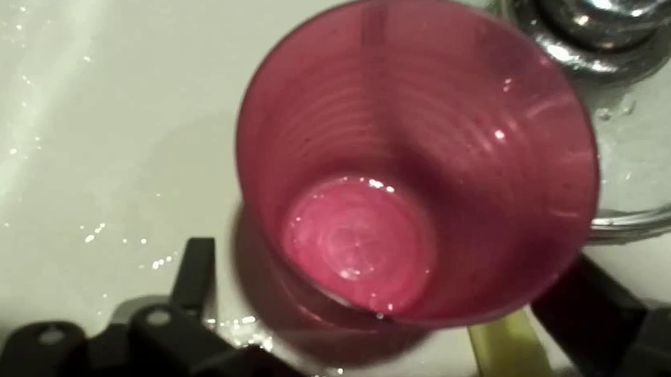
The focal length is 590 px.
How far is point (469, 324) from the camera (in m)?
0.115
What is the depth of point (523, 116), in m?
0.138
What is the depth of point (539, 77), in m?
0.129
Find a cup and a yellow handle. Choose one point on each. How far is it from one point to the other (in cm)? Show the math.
Cup: at (358, 248), depth: about 19.7 cm
Yellow handle: at (512, 355), depth: about 18.9 cm
Gap in the image plane: about 5.8 cm
Depth gap = 19.7 - 18.9 = 0.8 cm
Total distance = sqrt(gap in the image plane^2 + depth gap^2) = sqrt(5.8^2 + 0.8^2) = 5.9 cm
